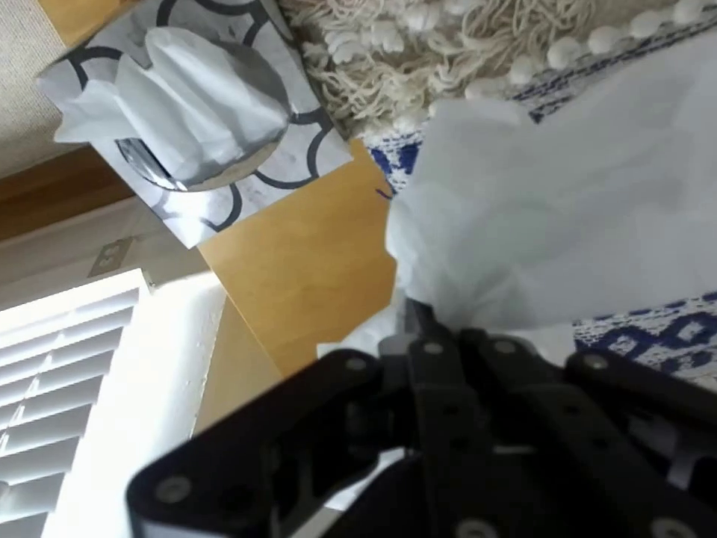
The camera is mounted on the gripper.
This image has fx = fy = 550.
Guess how far the patterned pillow at <442, 45> is from the lens.
A: 1109 mm
B: 261 mm
C: 538 mm
D: 126 mm
B
Guess how far the scale-patterned tissue box at <293, 152> is from the lens.
A: 528 mm
B: 279 mm
C: 1002 mm
B
Please report the distance between the lens and point <468, 416>.
A: 152 mm
B: 97 mm
C: 238 mm
B
